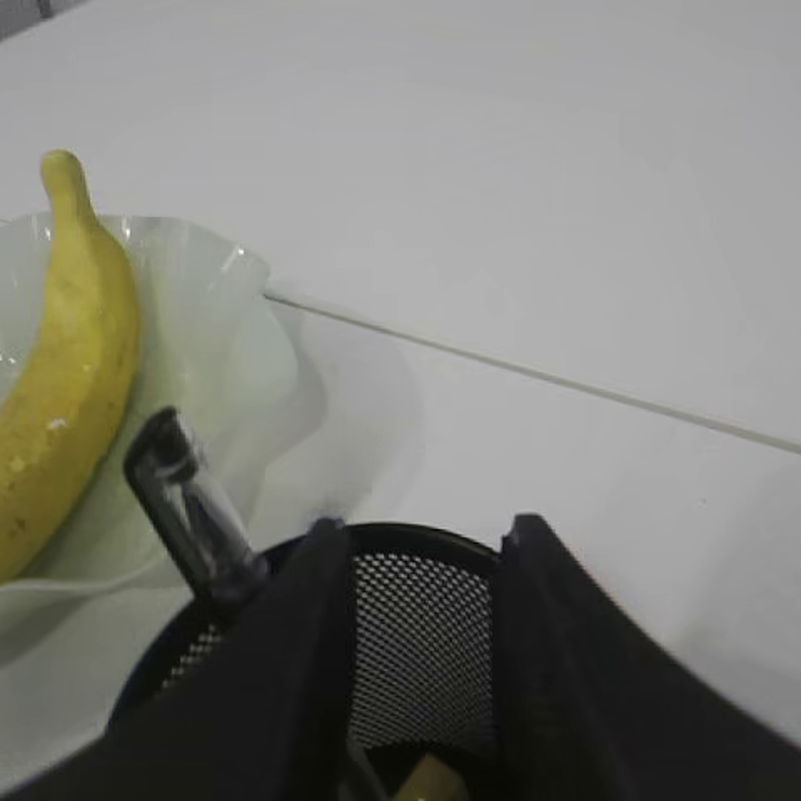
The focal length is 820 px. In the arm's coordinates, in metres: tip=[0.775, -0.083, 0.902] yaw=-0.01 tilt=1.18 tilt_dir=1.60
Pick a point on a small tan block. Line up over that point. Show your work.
Small tan block: at (436, 775)
Going straight down, the gripper lands at: (456, 787)
Error right in the image ≈ -0.005 m
Error up in the image ≈ 0.003 m
Image right, in the arm's axes = (cos(yaw), sin(yaw)) = (cos(-0.01), sin(-0.01)) = (1.000, -0.010)
Image up, in the arm's axes = (-sin(yaw), cos(yaw)) = (0.010, 1.000)
Move = error right * image right + error up * image up = -0.005 * (1.000, -0.010) + 0.003 * (0.010, 1.000) = (-0.005, 0.003) m
Target = tip + move = (0.775, -0.083) + (-0.005, 0.003) = (0.770, -0.080) m
Distance to move = sqrt((-0.005)^2 + 0.003^2) = 0.006 m
Lined up before the move (within 0.02 m)? 0.006 < 0.02, so yes
